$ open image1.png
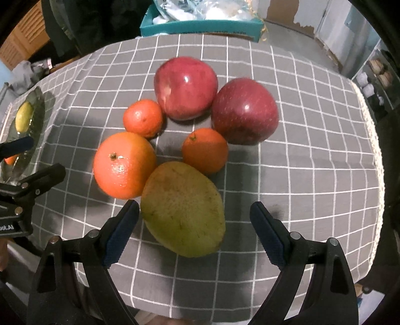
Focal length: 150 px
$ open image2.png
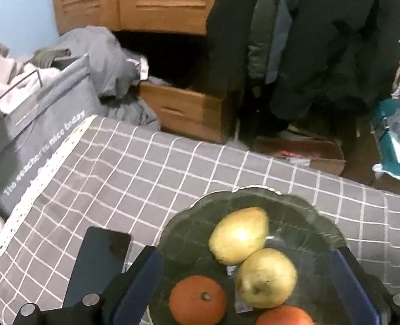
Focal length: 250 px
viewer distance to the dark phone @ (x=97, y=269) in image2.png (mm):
287
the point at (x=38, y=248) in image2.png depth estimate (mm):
301
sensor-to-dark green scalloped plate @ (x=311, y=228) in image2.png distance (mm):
284
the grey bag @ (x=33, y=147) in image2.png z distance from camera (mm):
379
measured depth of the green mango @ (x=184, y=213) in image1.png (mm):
87
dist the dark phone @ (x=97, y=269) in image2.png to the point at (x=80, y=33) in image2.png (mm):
675
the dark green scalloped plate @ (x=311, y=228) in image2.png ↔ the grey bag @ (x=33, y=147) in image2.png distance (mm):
475
